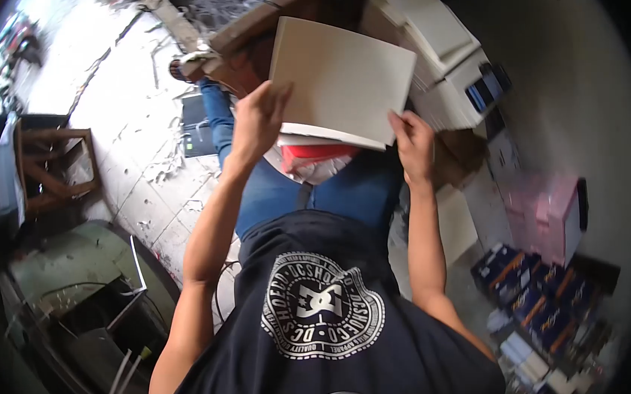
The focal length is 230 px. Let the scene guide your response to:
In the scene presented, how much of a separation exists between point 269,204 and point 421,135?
0.359 metres

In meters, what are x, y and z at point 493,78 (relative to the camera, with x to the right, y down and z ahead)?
(0.511, -0.340, 0.440)

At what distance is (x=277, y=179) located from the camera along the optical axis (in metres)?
0.567

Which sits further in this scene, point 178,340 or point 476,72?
point 476,72

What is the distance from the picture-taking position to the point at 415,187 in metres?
0.355

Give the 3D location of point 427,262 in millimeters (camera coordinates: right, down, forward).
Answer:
(206, 119, 373)

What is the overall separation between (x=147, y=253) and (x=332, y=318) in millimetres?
1336

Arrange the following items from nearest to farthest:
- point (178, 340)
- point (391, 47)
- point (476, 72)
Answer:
point (178, 340)
point (391, 47)
point (476, 72)

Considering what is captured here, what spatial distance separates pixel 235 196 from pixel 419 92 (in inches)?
27.13

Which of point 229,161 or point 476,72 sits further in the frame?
point 476,72

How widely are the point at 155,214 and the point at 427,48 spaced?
146.6 centimetres

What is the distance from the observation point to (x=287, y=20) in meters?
0.232

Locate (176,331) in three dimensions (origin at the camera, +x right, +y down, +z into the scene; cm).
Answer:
(-18.7, 18.3, 23.0)

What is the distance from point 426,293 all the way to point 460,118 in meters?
0.504

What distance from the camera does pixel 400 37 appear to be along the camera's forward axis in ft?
1.647

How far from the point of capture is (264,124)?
290 mm

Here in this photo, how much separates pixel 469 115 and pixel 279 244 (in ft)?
1.973

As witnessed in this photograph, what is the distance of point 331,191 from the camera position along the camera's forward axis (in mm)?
515

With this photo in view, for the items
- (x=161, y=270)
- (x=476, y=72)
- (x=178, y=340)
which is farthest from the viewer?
(x=161, y=270)

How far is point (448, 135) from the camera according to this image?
3.531 feet

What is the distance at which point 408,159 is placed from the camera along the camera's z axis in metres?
0.334

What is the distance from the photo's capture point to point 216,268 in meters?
0.351

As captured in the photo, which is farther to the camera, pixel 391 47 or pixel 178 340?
pixel 391 47
